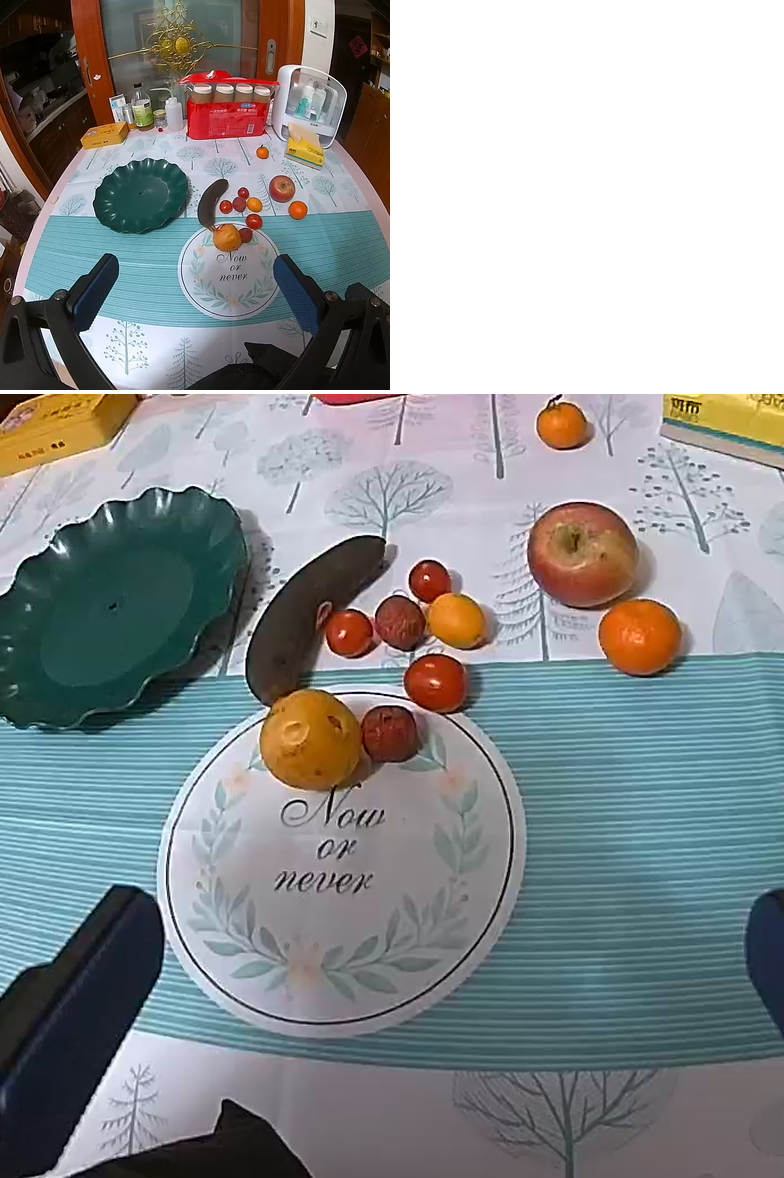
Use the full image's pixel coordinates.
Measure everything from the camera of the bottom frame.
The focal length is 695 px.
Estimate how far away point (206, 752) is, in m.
0.404
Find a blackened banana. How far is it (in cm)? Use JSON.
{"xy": [311, 613], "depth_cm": 42.9}
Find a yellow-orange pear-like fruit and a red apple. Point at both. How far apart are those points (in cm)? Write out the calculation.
Yellow-orange pear-like fruit: pixel (311, 741), depth ≈ 34.4 cm
Red apple: pixel (581, 554), depth ≈ 39.2 cm
Difference across the image ≈ 17.9 cm
Depth difference = 39.2 - 34.4 = 4.8 cm
Distance = √(difference across the image² + depth difference²) = √(17.9² + 4.8²) = 18.5 cm
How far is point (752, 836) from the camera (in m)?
0.325
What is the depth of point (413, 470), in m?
0.541
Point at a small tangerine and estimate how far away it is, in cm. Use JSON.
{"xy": [564, 423], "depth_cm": 51.2}
